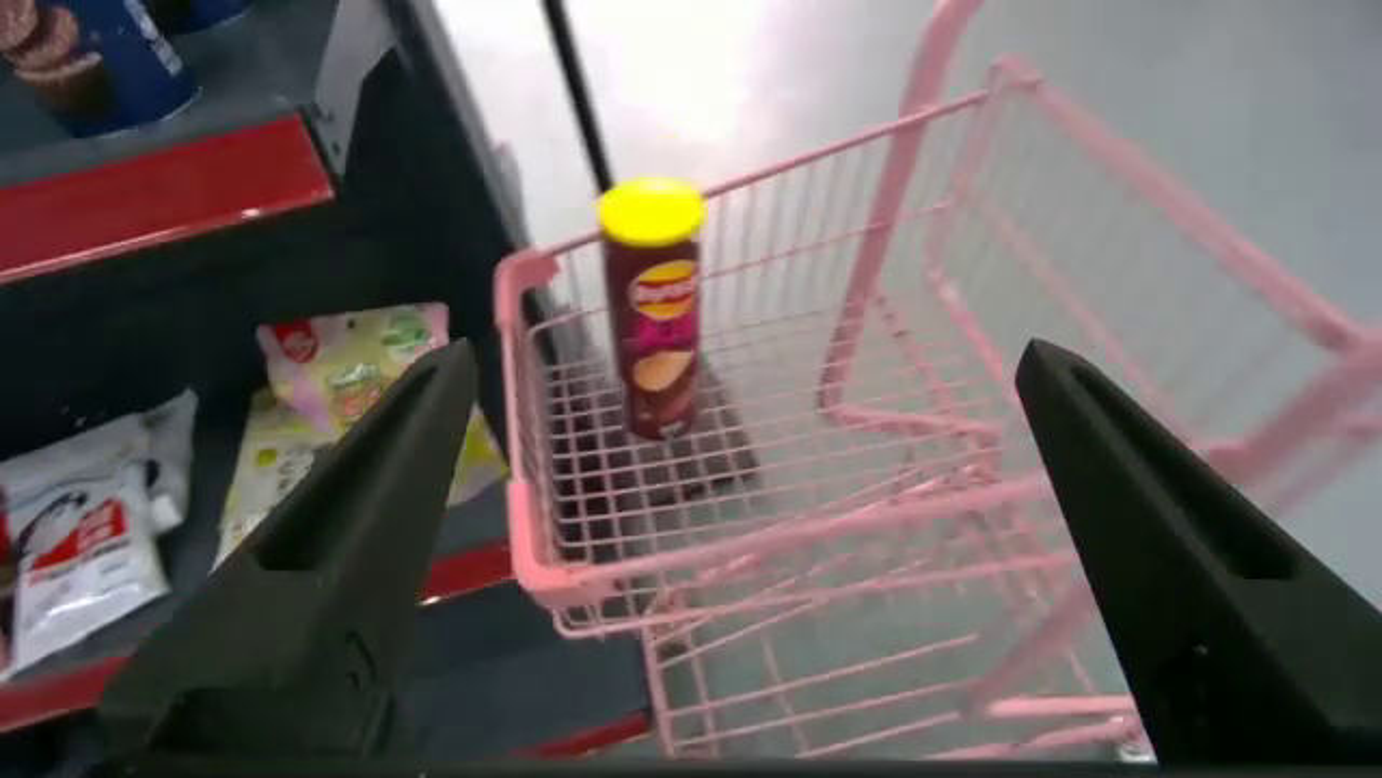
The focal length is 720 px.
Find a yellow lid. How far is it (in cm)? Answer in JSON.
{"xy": [651, 206], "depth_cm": 45.3}
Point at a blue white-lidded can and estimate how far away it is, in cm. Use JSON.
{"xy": [98, 63], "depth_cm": 32.5}
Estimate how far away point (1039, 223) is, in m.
1.594
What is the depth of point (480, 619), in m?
1.024
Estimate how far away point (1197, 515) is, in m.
0.090
